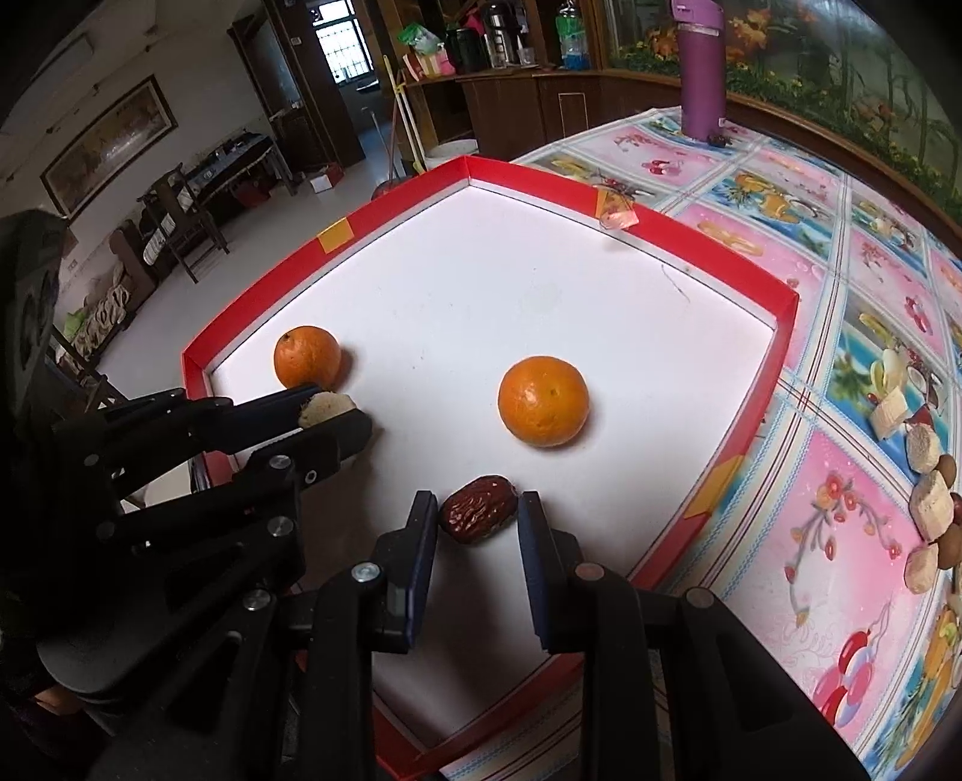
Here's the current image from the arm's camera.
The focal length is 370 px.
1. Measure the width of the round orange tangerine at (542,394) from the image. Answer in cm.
Close to 3.2 cm.
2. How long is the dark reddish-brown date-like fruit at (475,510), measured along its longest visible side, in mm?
I'd put the dark reddish-brown date-like fruit at (475,510) at 27 mm.
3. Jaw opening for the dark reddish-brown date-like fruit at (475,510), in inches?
Around 0.7 in, I'd say.
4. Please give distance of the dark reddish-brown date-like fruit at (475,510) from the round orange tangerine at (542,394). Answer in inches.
My estimate is 1.7 in.
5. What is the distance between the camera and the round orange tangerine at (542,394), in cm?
It's about 12.1 cm away.
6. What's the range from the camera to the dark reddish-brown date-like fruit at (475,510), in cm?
It's about 11.7 cm away.
